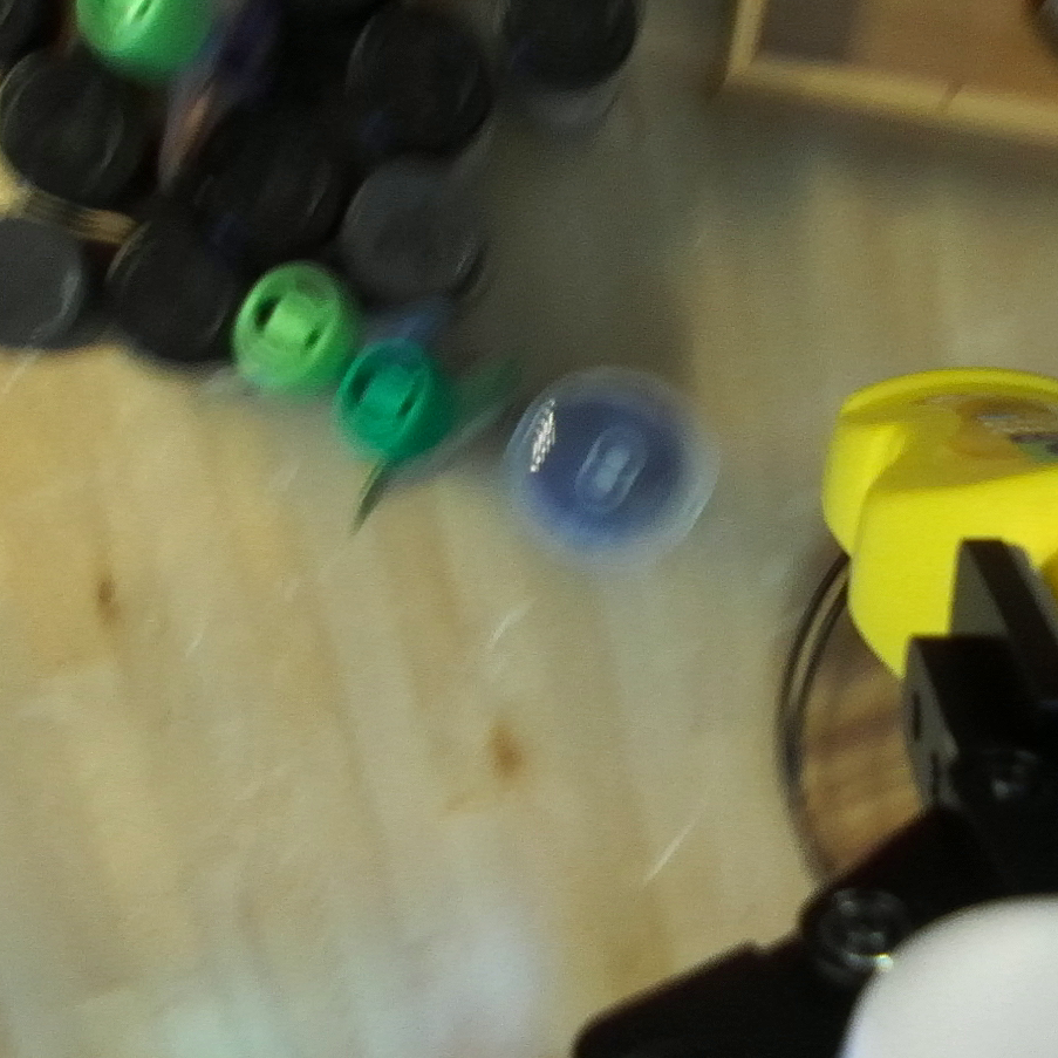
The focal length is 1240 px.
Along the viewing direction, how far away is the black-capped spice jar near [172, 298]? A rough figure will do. approx. 38 centimeters
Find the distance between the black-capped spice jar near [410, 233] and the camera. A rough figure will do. approx. 38 centimeters
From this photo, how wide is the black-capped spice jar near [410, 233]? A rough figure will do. approx. 4 centimeters
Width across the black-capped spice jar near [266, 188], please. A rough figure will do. approx. 5 centimeters
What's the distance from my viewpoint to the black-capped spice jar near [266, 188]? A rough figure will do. approx. 37 centimeters
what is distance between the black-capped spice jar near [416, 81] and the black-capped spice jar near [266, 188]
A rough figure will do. approx. 6 centimeters
